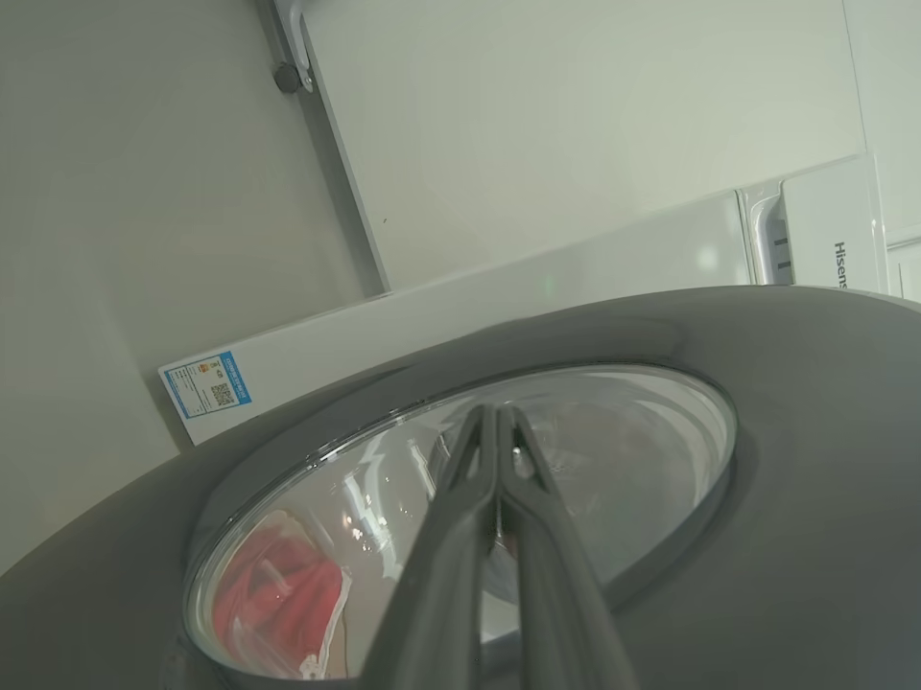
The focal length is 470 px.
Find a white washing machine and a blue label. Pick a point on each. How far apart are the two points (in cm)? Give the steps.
White washing machine: pixel (546, 278), depth ≈ 45.5 cm
Blue label: pixel (205, 383), depth ≈ 56.1 cm
Gap in the image plane ≈ 41.1 cm
Depth gap = 56.1 - 45.5 = 10.6 cm
Distance = sqrt(gap in the image plane^2 + depth gap^2) = sqrt(41.1^2 + 10.6^2) = 42.4 cm
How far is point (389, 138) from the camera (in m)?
1.01
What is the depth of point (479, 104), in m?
0.96
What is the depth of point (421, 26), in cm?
93.1
